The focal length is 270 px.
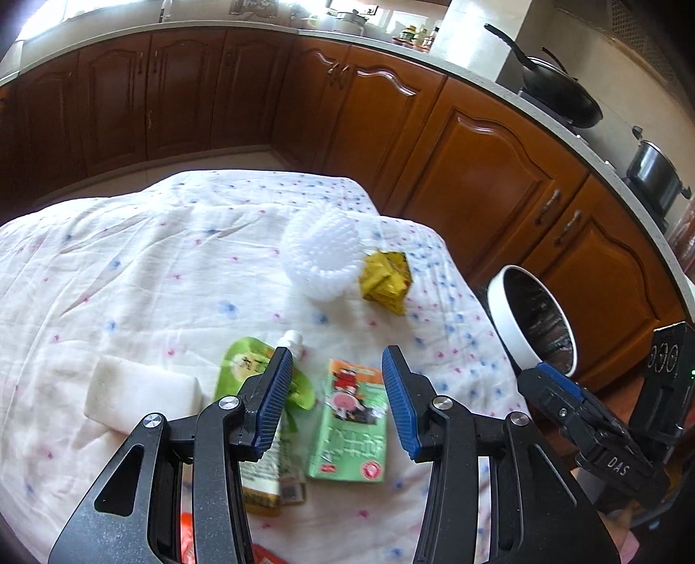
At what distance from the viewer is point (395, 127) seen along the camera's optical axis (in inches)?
28.52

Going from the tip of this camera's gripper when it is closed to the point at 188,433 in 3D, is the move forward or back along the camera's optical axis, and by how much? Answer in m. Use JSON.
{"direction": "back", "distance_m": 0.066}

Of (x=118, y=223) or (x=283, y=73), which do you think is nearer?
(x=118, y=223)

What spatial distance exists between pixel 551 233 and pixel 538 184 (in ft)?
0.39

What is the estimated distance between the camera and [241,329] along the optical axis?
20.6cm

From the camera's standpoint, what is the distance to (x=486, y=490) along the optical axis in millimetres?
157

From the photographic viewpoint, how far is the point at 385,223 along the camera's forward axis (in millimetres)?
355

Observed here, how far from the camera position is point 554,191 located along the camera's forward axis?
42.3 cm

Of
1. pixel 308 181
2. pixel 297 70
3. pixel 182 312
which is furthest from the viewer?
pixel 297 70

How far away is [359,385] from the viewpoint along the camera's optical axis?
0.571 ft

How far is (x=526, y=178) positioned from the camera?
47.7 centimetres

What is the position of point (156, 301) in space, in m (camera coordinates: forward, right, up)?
(0.194, -0.153, -0.014)

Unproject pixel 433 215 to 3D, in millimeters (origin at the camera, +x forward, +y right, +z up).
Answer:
(738, 294, 205)

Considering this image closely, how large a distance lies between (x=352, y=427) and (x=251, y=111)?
1463mm

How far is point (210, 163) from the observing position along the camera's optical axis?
3.890 ft

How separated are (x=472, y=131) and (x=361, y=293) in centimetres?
59.6

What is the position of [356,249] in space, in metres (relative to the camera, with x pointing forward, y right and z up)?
(0.215, 0.018, 0.029)

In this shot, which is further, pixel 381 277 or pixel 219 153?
pixel 219 153

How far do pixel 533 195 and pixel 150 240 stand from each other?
0.72 meters

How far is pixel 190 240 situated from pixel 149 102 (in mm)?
1151

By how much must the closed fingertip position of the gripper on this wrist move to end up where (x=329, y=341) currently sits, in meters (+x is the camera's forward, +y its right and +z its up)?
(0.092, -0.004, -0.013)

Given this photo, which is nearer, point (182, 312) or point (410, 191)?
point (182, 312)

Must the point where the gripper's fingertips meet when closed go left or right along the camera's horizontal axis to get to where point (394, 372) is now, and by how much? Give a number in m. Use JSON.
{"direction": "right", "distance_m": 0.023}

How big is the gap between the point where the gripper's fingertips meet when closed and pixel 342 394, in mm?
52

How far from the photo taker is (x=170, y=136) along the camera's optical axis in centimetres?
97.3

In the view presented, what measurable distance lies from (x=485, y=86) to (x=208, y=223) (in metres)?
0.68

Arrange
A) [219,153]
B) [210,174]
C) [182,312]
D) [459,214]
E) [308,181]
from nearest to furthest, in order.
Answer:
[182,312]
[210,174]
[308,181]
[459,214]
[219,153]
